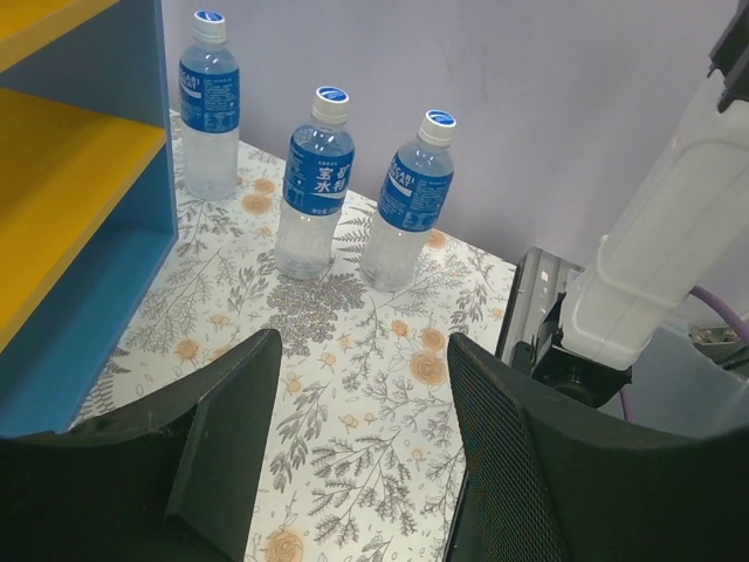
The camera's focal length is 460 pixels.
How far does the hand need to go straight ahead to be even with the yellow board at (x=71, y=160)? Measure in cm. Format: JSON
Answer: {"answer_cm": 22}
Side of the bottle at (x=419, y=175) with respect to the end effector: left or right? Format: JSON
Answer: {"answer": "right"}
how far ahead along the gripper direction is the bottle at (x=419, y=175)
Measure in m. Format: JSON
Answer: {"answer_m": 0.27}
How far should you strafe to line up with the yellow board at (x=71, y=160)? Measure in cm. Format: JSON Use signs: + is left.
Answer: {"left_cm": 23}
